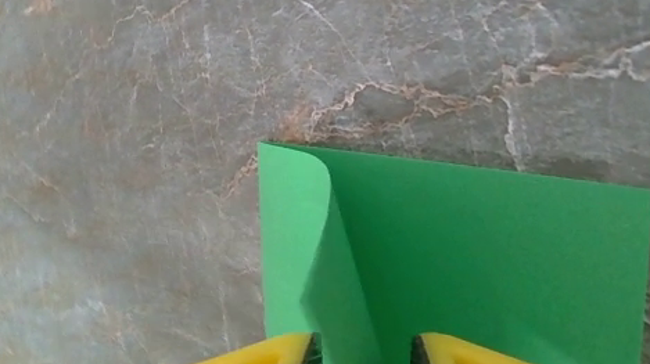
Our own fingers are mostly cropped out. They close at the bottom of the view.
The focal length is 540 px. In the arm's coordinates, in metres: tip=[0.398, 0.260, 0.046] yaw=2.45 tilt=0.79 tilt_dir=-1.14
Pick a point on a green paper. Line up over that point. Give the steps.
Green paper: at (385, 248)
Spot straight below the gripper: (443, 314)
Error right in the image ≈ -0.015 m
Error up in the image ≈ 0.011 m
Image right, in the arm's axes = (cos(yaw), sin(yaw)) = (cos(2.45), sin(2.45)) = (-0.770, 0.638)
Image up, in the arm's axes = (-sin(yaw), cos(yaw)) = (-0.638, -0.770)
Move = error right · image right + error up · image up = -0.015 · (-0.770, 0.638) + 0.011 · (-0.638, -0.770) = (0.005, -0.018) m
New position = tip + move = (0.398, 0.260) + (0.005, -0.018) = (0.403, 0.242) m
Length of the move = √(0.005² + (-0.018)²) = 0.019 m
Lined up before the move (within 0.02 m)? 0.019 < 0.02, so yes
